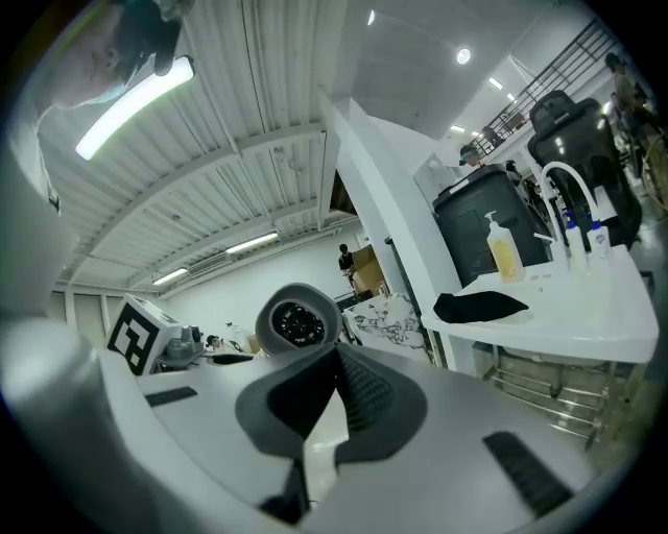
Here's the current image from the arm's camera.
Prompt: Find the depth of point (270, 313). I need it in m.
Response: 0.112

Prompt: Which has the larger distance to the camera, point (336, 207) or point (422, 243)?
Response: point (336, 207)

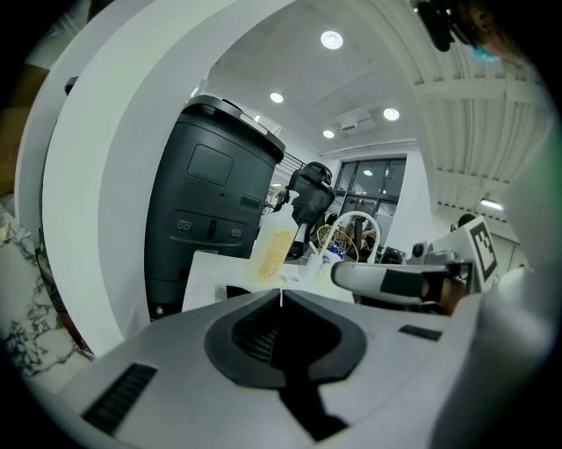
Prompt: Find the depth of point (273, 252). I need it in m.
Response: 0.387

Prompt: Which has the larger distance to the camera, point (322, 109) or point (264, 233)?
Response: point (322, 109)

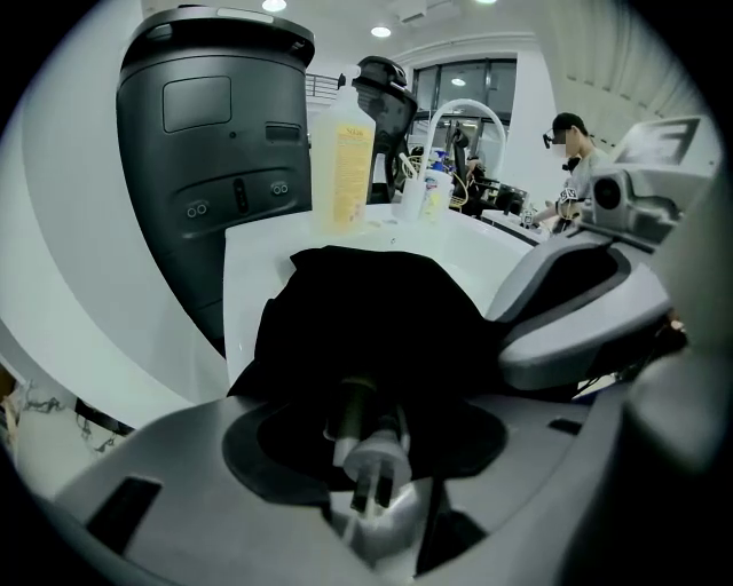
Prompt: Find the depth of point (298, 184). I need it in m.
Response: 0.469

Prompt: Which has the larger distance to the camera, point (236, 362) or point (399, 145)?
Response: point (399, 145)

